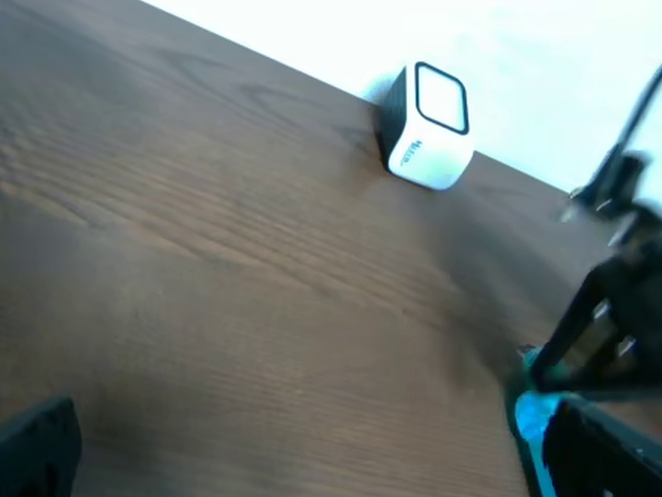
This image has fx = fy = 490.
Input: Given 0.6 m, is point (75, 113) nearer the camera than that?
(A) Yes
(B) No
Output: A
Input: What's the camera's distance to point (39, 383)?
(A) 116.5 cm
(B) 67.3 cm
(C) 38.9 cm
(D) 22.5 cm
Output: D
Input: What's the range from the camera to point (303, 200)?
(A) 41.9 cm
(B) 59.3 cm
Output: A
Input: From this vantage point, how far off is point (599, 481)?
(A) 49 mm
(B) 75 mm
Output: B
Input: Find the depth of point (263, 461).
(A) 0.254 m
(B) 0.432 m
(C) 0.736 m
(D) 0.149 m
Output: A
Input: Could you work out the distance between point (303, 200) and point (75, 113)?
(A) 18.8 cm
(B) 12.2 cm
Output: A
